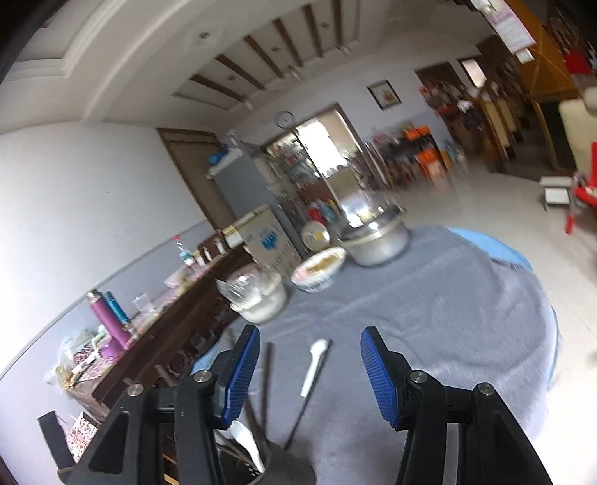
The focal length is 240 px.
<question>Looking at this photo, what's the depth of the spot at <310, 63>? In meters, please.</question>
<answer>Maybe 3.311 meters.</answer>
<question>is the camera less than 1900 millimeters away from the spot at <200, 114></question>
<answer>no</answer>
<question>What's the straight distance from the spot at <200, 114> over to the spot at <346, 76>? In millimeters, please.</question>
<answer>The distance is about 2835 millimeters.</answer>
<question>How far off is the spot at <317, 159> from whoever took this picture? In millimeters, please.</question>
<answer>Approximately 4795 millimeters.</answer>
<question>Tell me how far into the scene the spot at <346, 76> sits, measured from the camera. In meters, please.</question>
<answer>I'd say 3.862 meters.</answer>
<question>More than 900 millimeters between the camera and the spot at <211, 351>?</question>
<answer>no</answer>
